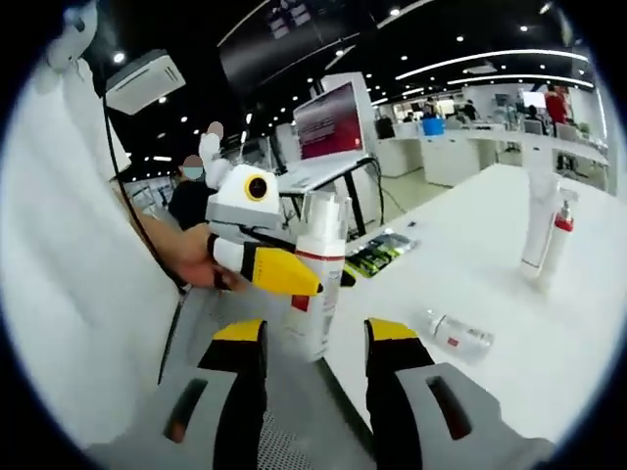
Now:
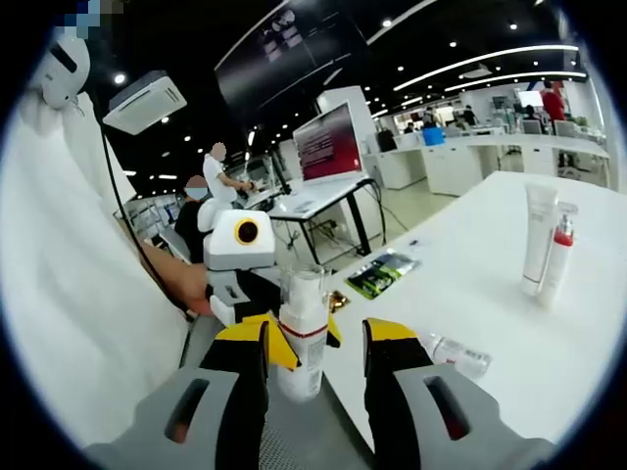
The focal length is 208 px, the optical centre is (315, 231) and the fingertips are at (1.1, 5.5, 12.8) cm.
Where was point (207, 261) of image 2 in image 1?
[212, 215]
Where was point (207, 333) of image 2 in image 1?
[200, 306]
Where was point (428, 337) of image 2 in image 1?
[428, 314]
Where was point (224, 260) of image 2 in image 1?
[232, 213]
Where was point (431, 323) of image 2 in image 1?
[430, 300]
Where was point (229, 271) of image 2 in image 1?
[235, 225]
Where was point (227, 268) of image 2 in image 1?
[234, 222]
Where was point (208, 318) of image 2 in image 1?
[201, 290]
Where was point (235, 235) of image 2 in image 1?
[245, 189]
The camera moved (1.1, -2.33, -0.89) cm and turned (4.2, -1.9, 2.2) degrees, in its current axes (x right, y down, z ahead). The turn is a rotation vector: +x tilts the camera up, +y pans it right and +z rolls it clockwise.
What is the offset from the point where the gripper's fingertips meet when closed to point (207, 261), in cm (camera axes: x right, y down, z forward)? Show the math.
Match in image 1: (212, 215)
Lens distortion: too large to triangulate
Estimated depth ≈ 19.7 cm
Right of the camera ≈ -11.5 cm
Down from the camera ≈ 3.2 cm
Offset = (right, down, depth) − fingertips = (-11.5, 3.2, 19.7) − (1.1, 5.5, 12.8) = (-12.6, -2.3, 6.9) cm
If I closed now, would that point be between the fingertips? no
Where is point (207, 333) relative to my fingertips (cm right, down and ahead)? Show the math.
Match in image 1: (200, 306)
Lens distortion: too large to triangulate
Estimated depth ≈ 20.9 cm
Right of the camera ≈ -13.4 cm
Down from the camera ≈ 12.7 cm
Offset = (right, down, depth) − fingertips = (-13.4, 12.7, 20.9) − (1.1, 5.5, 12.8) = (-14.5, 7.2, 8.1) cm
If I closed now, would that point be between the fingertips? no
